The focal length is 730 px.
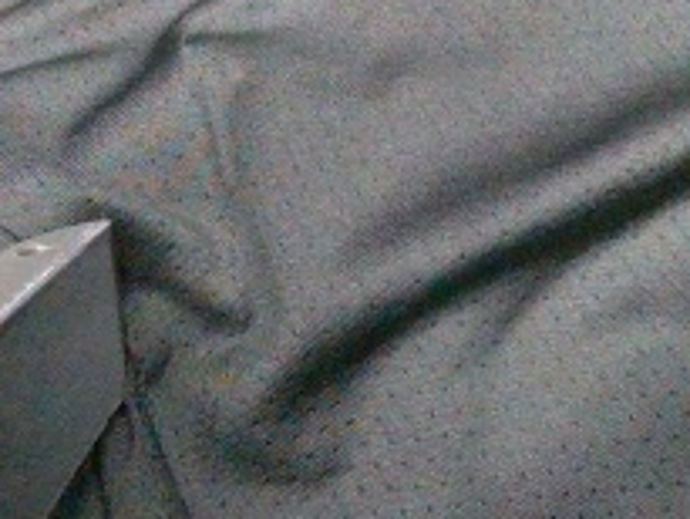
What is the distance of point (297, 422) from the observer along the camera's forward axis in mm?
116

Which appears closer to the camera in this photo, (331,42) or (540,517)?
(540,517)

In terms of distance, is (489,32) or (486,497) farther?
(489,32)

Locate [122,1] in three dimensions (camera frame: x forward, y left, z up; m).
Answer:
(0.151, 0.046, 0.053)

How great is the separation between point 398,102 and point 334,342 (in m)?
0.047

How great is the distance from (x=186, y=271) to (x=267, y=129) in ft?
0.099

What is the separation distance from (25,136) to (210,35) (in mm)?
40

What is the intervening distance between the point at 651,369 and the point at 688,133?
1.70 inches

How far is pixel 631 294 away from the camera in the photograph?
114 mm

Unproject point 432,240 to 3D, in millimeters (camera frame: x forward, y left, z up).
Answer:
(122, -15, 3)

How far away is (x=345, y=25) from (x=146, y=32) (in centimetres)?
4.1

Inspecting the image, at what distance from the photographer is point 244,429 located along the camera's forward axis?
116 mm

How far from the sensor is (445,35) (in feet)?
0.453

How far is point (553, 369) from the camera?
0.365ft

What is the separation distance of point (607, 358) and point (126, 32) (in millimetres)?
110

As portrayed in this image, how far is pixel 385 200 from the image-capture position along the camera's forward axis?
0.126 metres

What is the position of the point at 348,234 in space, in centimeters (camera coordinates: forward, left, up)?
(12.5, -0.1, 0.4)

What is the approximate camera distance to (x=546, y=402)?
0.109 metres

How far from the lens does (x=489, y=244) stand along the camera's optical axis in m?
0.121

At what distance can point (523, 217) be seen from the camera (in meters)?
0.122
